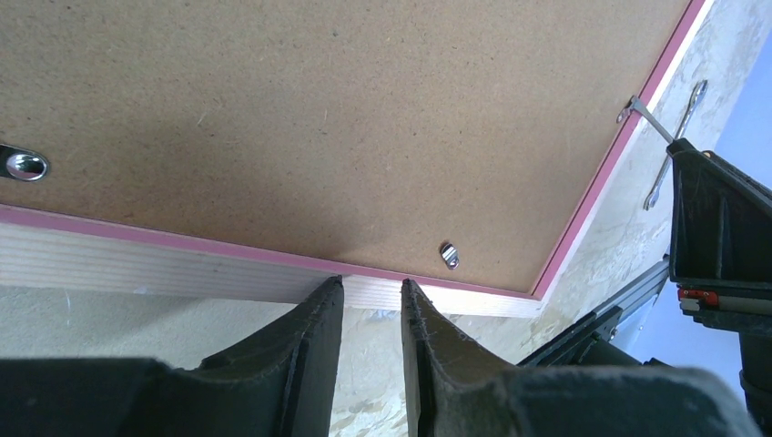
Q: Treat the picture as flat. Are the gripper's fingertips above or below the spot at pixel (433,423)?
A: above
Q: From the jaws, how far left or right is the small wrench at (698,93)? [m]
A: 0.311 to the right
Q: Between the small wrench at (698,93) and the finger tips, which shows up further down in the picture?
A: the finger tips
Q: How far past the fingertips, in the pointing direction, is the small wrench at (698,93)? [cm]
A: 26.6
